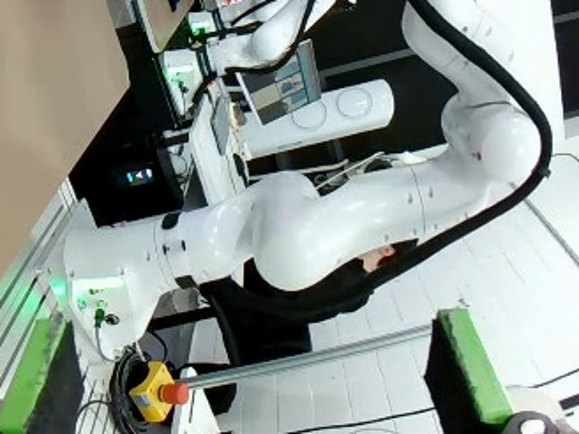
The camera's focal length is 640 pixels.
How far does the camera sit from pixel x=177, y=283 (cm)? 96.1 cm.
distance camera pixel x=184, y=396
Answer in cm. Roughly 106.4 cm from the viewpoint.
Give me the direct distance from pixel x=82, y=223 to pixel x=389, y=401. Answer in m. Somewhere around 2.647 m.
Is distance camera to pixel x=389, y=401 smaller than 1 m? Nope.
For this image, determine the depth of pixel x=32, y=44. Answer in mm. 631 mm.
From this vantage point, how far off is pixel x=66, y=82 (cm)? That's 71.6 cm.
